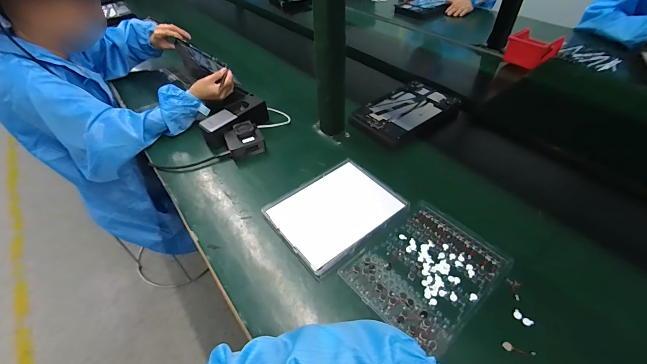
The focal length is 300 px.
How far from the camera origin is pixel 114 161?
681 millimetres

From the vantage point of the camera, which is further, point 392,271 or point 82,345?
point 82,345

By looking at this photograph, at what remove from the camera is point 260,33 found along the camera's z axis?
7.925 ft

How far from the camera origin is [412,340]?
0.327 meters

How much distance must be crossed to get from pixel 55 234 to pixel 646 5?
8.546 feet

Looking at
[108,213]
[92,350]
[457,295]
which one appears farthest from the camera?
[92,350]

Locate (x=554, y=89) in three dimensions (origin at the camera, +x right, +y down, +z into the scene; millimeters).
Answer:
(770, -309, 998)

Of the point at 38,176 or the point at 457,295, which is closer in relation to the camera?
the point at 457,295

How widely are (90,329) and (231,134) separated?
1.061 meters

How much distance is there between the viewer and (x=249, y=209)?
0.560m

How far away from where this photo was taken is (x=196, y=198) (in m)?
0.573

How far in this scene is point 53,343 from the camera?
1.112m

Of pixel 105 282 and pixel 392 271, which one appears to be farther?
pixel 105 282

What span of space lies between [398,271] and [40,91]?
31.47 inches

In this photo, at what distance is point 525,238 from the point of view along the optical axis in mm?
553

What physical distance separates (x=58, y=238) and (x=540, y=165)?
2.165 meters

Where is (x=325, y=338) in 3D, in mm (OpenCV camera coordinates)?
(2, 174, 331)

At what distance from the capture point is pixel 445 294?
0.426m

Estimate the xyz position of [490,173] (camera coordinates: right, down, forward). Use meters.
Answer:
(0.673, -0.035, 1.207)

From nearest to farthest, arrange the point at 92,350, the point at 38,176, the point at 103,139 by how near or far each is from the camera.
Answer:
the point at 103,139
the point at 92,350
the point at 38,176

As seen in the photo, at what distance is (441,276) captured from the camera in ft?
1.463

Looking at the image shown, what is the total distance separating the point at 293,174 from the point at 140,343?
988 mm

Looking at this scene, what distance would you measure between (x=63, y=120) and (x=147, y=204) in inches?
12.85
